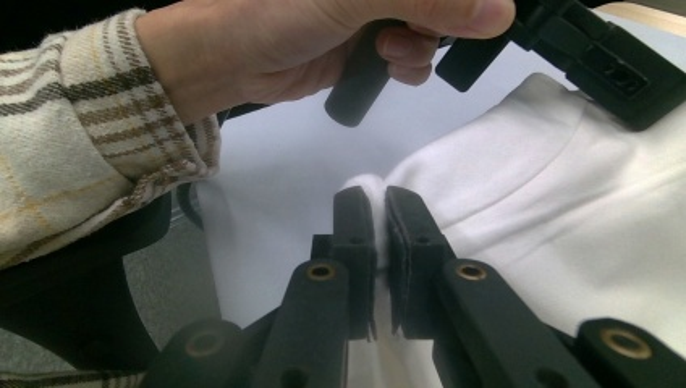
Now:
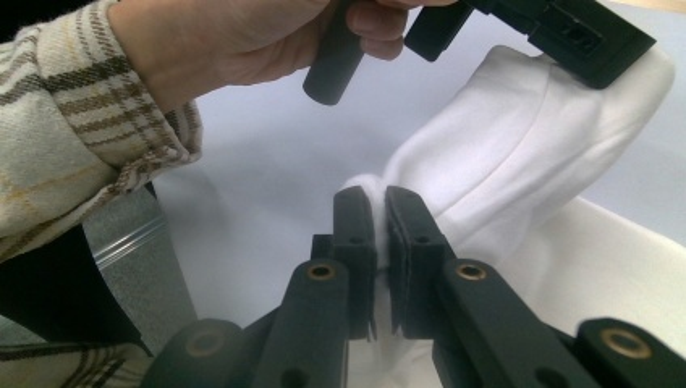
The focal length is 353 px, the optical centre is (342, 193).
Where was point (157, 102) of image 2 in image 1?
moved
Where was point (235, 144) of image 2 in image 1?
[301, 190]
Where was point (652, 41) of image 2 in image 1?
moved
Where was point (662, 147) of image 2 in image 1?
out of view
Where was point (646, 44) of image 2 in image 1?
moved
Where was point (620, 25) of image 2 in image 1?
moved
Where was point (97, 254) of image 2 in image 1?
hidden
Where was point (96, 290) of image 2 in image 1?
[126, 319]
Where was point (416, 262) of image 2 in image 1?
on the gripper
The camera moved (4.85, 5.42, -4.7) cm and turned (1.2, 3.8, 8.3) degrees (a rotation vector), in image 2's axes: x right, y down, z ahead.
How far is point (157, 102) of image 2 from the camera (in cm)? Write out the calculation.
Match in image 1: it moved, so can't triangulate
Depth: about 18.7 cm
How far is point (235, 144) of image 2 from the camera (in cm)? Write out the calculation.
Match in image 1: (301, 190)
Lens distortion: small
Without the rotation = (301, 190) rotated by (-1.2, -3.8, -8.3) degrees = (278, 205)
Shift in y = 205 - 144 = 61 px
Pixels from centre = 205 - 193 = 12 px
Depth = (focal length * move down - pixels from centre * move ahead) / shift = (353 * 5.42 - 12 * (-4.7)) / 61 = (1913.26 - (-56.4)) / 61 = 1969.66 / 61 = 32.3 cm
